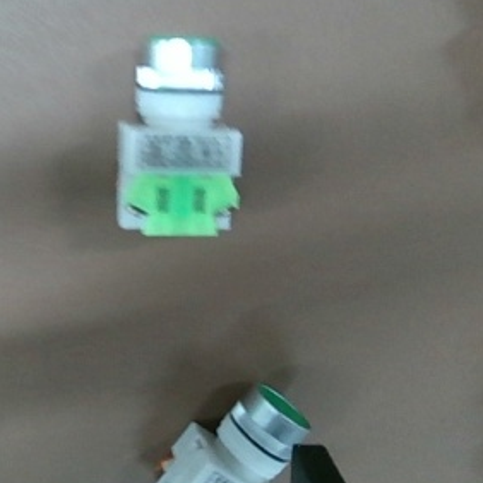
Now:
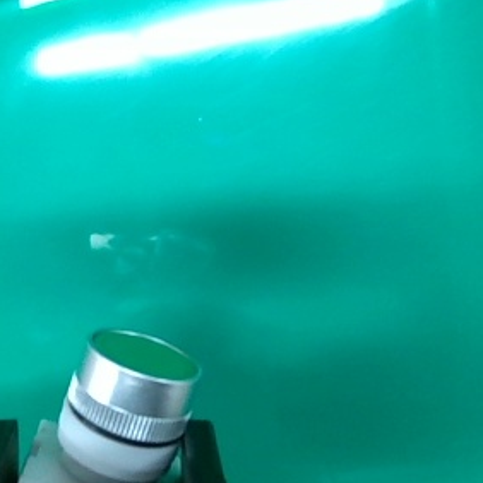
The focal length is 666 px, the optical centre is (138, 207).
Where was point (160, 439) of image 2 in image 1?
moved
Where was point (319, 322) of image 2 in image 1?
out of view
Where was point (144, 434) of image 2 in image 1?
moved
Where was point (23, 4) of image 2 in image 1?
out of view
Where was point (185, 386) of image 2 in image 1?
moved
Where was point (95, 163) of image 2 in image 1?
out of view
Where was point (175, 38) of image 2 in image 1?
out of view
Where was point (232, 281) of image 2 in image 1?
out of view
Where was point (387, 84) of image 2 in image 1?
out of view
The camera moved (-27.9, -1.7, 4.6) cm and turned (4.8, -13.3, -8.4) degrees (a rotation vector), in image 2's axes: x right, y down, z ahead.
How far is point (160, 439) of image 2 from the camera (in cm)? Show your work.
Same point in image 1: it moved, so can't triangulate
Depth ≈ 14.1 cm
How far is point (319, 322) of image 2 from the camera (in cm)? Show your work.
Same point in image 1: out of view, so can't triangulate
Depth ≈ 21.8 cm
